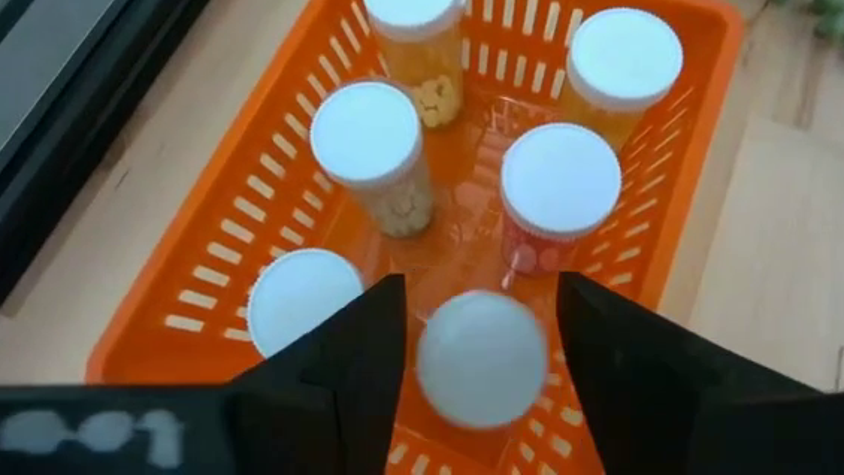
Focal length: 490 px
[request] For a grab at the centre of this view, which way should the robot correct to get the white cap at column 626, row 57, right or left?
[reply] right
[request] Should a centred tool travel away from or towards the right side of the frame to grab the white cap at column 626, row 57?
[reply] towards
